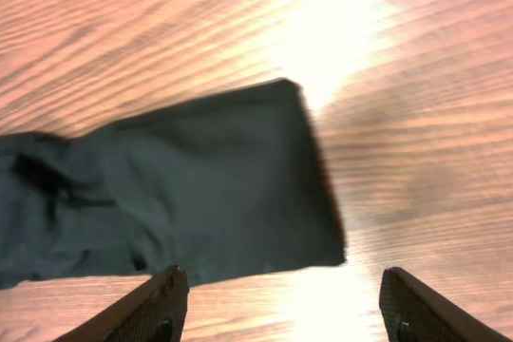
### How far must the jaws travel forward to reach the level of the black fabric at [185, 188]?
It's 6 inches.

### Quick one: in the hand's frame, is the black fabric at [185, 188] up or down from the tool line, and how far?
It's 2 inches down in the gripper's frame.

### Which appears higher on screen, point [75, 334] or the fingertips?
In the 2D image, the fingertips appear higher than point [75, 334].

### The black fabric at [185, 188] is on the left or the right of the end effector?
From what I can see, left.

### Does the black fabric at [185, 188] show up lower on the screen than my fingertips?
No.

